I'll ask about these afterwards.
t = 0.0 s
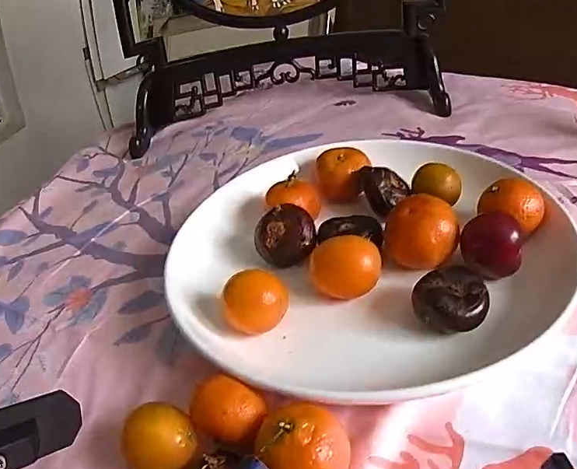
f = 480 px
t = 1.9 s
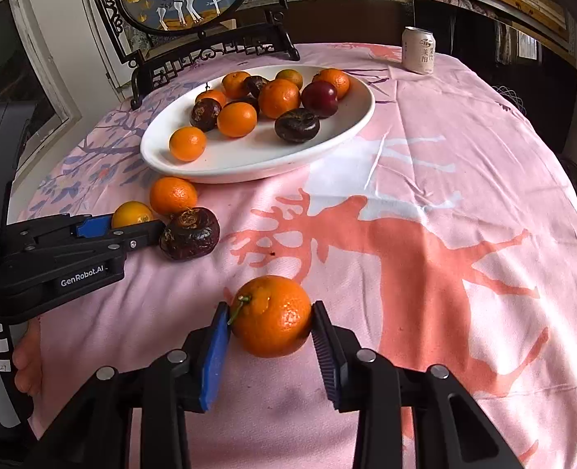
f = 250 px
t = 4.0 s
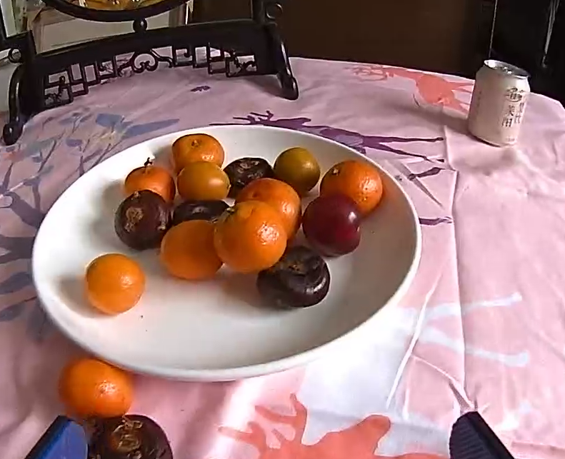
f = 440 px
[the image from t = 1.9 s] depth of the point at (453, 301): 11.9 cm
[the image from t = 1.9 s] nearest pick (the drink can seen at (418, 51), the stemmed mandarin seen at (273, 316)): the stemmed mandarin
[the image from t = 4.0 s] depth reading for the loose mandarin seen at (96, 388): 18.1 cm
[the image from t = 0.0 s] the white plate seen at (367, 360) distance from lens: 23.3 cm
